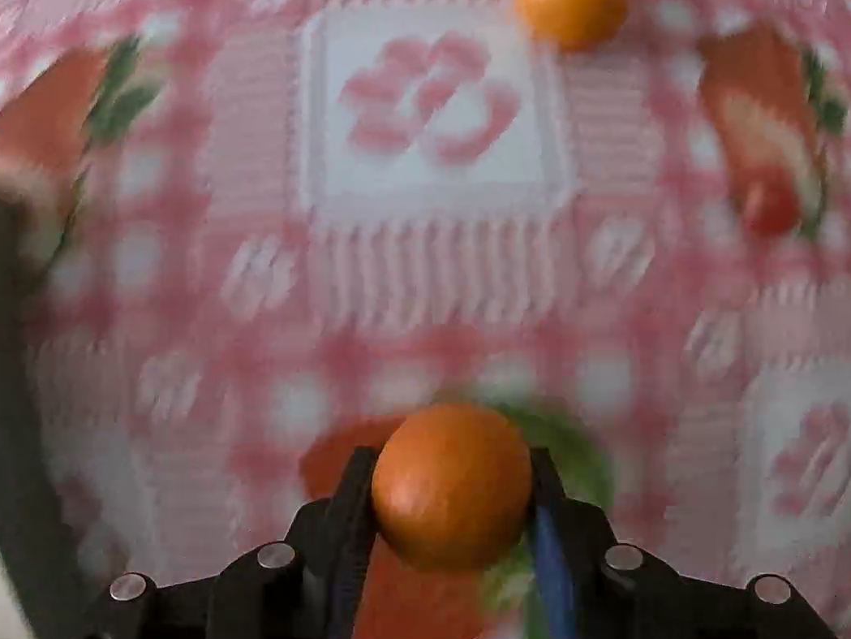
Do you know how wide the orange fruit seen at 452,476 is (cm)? Probably around 3.1 centimetres.
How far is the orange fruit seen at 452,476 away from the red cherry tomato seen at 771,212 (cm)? I get 13.5 centimetres.
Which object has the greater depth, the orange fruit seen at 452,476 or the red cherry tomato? The red cherry tomato is farther.
